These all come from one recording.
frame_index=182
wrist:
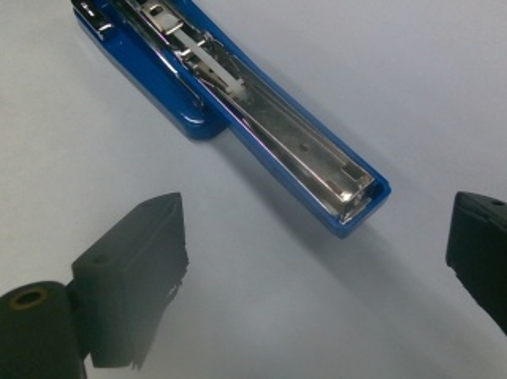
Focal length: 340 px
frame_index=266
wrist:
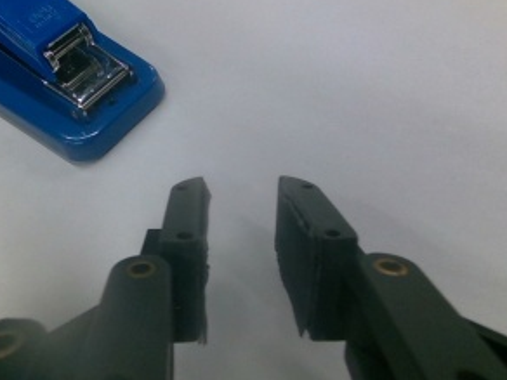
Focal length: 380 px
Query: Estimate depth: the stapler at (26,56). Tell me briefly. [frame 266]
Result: About 11.8 cm from the camera.
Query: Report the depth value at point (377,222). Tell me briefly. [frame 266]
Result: Estimated at 12.9 cm.
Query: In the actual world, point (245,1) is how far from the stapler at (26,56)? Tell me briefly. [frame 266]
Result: About 10.4 cm, straight-line.
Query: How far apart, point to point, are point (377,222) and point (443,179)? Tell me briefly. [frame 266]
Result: Roughly 3.0 cm.
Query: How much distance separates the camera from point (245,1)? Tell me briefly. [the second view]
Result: About 17.8 cm from the camera.
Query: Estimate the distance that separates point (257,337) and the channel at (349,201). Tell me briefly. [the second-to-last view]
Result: Roughly 6.4 cm.
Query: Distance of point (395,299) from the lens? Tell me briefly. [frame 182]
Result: Around 12.7 cm.
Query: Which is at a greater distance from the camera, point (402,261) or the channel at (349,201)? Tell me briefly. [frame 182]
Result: Point (402,261) is more distant.
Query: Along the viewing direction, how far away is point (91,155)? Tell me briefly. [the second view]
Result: Roughly 12.9 cm from the viewpoint.
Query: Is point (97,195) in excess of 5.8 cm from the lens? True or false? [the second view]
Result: true
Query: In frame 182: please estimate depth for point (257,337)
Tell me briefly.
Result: Estimated at 13.0 cm.
